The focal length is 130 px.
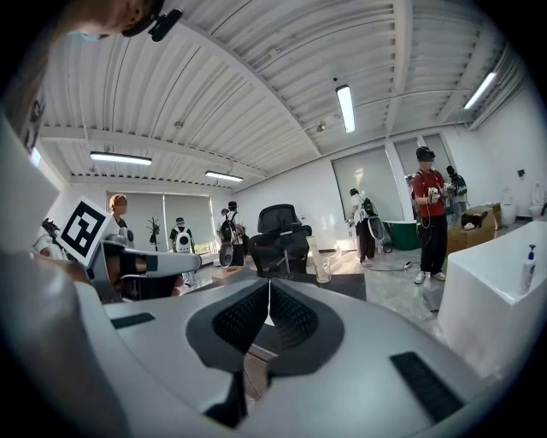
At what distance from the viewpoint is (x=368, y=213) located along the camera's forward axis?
2.37 meters

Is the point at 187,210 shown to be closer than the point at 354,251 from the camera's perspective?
No

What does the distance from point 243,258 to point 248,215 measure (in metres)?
2.76

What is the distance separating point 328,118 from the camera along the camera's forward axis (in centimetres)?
178.2

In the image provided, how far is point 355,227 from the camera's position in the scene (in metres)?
2.51

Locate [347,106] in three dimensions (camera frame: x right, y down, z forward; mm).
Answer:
(1121, -1648, 1416)

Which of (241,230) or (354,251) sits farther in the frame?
(354,251)

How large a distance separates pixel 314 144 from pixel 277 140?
3.194 feet

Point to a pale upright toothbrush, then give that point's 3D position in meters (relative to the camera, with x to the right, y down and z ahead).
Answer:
(312, 251), at (0.193, 0.168, 0.597)

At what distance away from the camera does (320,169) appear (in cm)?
354.2

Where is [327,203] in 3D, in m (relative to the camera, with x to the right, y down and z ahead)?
(1.565, -0.378, 3.477)

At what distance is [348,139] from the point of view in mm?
2870

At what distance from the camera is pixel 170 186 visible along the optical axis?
3424mm

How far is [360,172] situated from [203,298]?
4041mm

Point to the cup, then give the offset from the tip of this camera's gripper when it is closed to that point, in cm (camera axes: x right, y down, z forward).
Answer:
(323, 272), offset (24.0, 20.3, 43.3)

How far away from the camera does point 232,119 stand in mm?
1832

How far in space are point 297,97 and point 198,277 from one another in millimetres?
4312

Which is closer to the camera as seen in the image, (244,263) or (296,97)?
(296,97)

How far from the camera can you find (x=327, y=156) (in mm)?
3414
